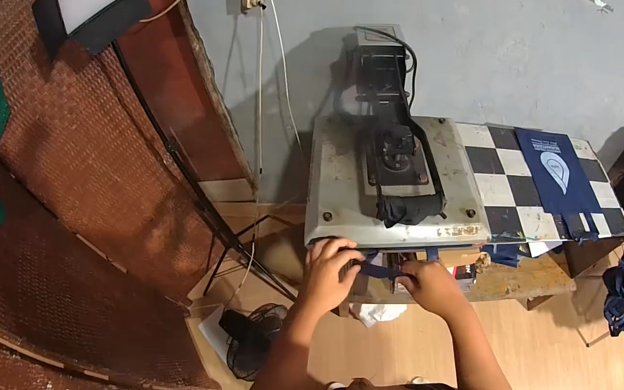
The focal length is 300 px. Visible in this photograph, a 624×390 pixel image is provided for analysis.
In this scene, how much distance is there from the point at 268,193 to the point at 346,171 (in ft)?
3.729

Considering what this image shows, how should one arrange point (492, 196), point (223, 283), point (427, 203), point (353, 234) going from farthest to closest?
point (223, 283) → point (492, 196) → point (353, 234) → point (427, 203)

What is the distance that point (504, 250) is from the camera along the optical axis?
1.159m

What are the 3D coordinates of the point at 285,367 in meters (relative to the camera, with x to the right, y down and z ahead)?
(-0.048, 0.254, 0.389)

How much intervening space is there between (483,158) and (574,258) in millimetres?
836

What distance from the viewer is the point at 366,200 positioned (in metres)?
0.590

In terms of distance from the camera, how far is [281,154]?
4.726 feet

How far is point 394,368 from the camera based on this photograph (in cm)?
123.9

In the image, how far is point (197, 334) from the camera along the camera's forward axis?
4.612 feet

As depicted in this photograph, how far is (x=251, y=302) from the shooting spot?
1.468m

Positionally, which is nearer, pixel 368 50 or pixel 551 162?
pixel 368 50

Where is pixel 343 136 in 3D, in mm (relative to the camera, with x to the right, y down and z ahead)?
(76, -142, 714)

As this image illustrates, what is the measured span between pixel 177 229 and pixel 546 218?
1.437m

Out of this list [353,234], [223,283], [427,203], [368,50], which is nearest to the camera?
[427,203]

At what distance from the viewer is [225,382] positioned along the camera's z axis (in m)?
1.322

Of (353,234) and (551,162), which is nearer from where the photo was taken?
(353,234)

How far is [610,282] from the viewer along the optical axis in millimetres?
855

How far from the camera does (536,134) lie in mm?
973

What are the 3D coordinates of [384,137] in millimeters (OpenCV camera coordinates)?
(156, -128, 634)

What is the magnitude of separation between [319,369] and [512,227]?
1150 mm

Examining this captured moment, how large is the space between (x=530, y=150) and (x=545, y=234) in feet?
1.251

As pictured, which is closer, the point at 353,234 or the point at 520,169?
the point at 353,234

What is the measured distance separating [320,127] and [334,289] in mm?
438
